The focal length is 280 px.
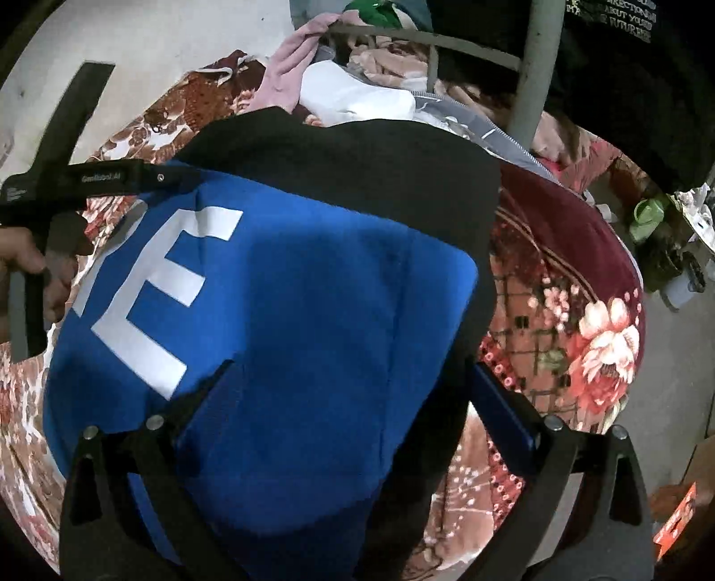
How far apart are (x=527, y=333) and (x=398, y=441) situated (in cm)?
19.2

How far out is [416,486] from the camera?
9.3 cm

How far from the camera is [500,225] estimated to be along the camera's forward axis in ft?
0.88

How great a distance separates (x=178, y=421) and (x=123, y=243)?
0.15m

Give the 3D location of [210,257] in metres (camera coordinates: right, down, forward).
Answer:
(-0.071, -0.015, 0.118)

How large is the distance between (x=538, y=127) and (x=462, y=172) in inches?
17.04

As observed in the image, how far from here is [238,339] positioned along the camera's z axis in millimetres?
104

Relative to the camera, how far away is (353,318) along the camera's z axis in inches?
4.14

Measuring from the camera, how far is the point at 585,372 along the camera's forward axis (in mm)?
188

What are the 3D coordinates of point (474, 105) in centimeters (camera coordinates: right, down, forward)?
(22.7, -35.7, 40.8)

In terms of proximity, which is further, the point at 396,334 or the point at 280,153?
the point at 280,153

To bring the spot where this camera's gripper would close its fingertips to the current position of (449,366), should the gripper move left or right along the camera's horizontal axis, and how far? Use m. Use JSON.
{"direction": "right", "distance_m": 0.039}

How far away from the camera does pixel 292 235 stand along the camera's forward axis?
0.391 ft

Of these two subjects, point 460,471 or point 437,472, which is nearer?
point 437,472

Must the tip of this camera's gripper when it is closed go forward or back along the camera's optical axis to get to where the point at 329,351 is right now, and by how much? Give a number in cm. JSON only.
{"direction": "back", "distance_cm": 2.8}

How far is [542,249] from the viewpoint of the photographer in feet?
0.79

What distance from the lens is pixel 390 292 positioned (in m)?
0.11

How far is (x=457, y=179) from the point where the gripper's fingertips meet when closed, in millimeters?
112

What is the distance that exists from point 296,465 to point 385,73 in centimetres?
66.4

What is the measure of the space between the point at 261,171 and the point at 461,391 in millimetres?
156

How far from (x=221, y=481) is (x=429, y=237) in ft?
0.44

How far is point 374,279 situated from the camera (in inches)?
4.37

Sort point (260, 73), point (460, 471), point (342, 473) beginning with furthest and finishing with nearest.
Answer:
point (260, 73), point (460, 471), point (342, 473)

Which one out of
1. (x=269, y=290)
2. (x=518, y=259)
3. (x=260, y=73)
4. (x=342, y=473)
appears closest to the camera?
(x=342, y=473)

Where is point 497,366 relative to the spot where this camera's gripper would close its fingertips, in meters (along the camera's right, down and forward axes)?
(0.124, 0.032, 0.087)

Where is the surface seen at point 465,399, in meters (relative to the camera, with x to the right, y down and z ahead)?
(0.049, 0.049, 0.110)

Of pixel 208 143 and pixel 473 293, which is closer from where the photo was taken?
pixel 473 293
